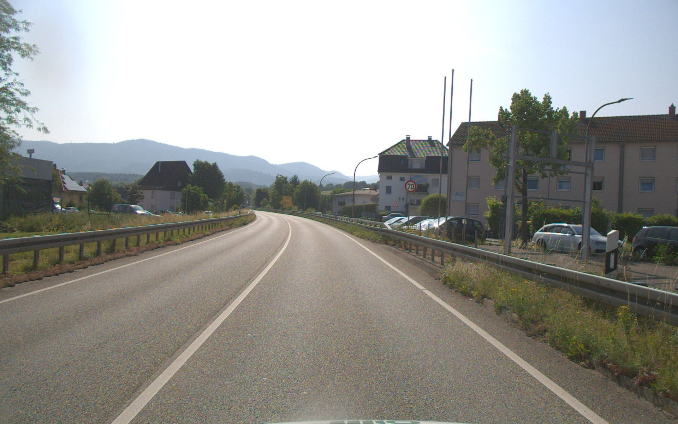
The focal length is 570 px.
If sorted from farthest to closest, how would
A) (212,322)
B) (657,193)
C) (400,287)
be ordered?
(657,193) > (400,287) > (212,322)

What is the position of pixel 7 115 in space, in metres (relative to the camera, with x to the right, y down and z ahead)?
(-21.10, -5.54, 35.64)

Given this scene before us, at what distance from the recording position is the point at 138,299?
9.81 metres

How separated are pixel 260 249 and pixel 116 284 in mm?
10310

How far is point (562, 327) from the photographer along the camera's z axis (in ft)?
21.1

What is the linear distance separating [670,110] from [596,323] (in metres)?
55.4

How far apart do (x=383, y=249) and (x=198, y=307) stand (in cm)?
1430

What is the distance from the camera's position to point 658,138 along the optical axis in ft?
164

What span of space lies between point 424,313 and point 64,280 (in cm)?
801

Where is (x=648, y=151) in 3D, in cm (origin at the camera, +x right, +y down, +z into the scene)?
(2699, -484, 5064)

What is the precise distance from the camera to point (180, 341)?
6542 millimetres

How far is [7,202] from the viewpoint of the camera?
4163 cm

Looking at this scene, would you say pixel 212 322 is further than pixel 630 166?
No

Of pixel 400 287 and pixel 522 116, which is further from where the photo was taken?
pixel 522 116

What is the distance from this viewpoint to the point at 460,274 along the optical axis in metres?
11.4

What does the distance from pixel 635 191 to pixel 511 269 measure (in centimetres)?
4683

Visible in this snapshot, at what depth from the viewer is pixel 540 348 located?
21.0 feet

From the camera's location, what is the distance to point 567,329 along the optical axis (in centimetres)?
642

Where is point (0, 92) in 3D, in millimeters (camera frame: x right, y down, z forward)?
(-20510, -6604, 34032)

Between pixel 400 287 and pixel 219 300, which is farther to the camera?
pixel 400 287

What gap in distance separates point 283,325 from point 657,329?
439 cm

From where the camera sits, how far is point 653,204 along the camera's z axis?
164 feet

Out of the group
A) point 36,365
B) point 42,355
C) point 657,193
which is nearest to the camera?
point 36,365
